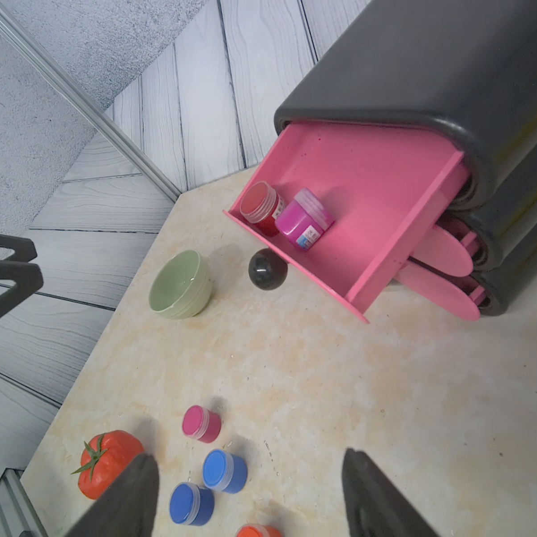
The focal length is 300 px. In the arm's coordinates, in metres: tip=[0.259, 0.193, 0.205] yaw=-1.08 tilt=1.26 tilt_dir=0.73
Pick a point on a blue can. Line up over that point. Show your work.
Blue can: pixel (225, 468)
Going straight down, the gripper lands at: (412, 518)
Gap right in the image ≈ -0.149 m
Gap up in the image ≈ 0.040 m
Image right, in the arm's axes = (cos(yaw), sin(yaw)) = (cos(-1.08), sin(-1.08)) = (0.471, -0.882)
Image up, in the arm's axes = (-sin(yaw), cos(yaw)) = (0.882, 0.471)
Move = gap right × image right + gap up × image up = -0.149 × (0.471, -0.882) + 0.040 × (0.882, 0.471) = (-0.035, 0.150) m
New position = tip + move = (0.259, 0.193) + (-0.035, 0.150) = (0.224, 0.343) m
Distance to move = √((-0.035)² + 0.150²) = 0.154 m
Lined up to begin with (within 0.02 m)? 0.154 ≥ 0.02, so no
